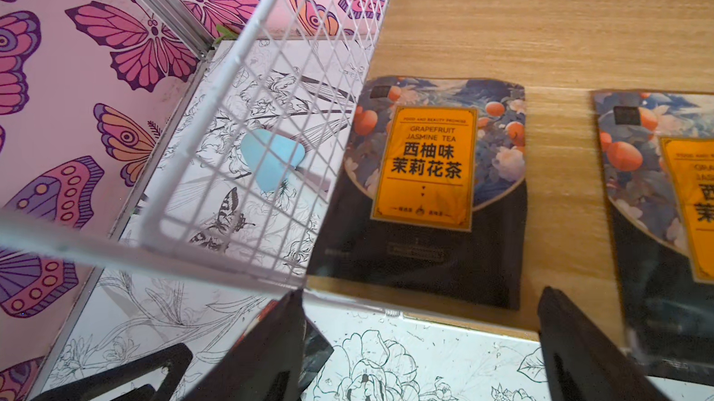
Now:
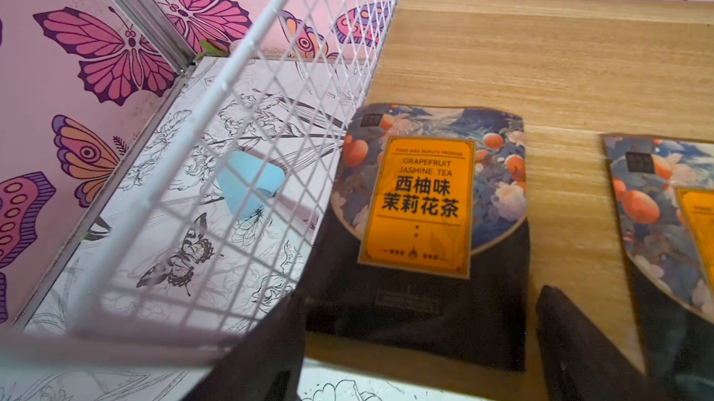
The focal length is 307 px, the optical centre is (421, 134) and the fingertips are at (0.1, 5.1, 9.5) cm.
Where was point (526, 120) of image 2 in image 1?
[525, 87]
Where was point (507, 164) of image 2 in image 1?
[508, 130]
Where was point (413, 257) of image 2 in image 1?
[420, 213]
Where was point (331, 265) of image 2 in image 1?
[346, 222]
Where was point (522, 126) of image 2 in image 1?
[523, 94]
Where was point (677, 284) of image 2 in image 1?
[653, 222]
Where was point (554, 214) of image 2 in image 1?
[543, 166]
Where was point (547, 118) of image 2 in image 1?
[541, 79]
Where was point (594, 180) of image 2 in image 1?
[582, 134]
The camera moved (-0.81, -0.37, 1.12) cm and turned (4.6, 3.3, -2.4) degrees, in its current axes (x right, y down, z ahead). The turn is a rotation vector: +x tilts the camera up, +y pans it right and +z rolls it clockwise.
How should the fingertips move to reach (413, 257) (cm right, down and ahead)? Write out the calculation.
Match in image 1: (420, 213)
Lens distortion: small, but non-square pixels can throw off triangulation
Depth by eye: about 10.8 cm
Right of the camera: about -0.3 cm
Down from the camera: about 4.0 cm
From the fingertips = (right, down, depth) - fingertips = (-0.3, 4.0, 10.8) - (0.1, 5.1, 9.5) = (-0.4, -1.1, 1.3) cm
Between the fingers? no
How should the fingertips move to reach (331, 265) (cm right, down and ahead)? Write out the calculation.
Match in image 1: (346, 222)
Lens distortion: small, but non-square pixels can throw off triangulation
Depth by eye: about 10.9 cm
Right of the camera: about -3.2 cm
Down from the camera: about 4.3 cm
From the fingertips = (right, down, depth) - fingertips = (-3.2, 4.3, 10.9) - (0.1, 5.1, 9.5) = (-3.3, -0.8, 1.4) cm
Between the fingers? no
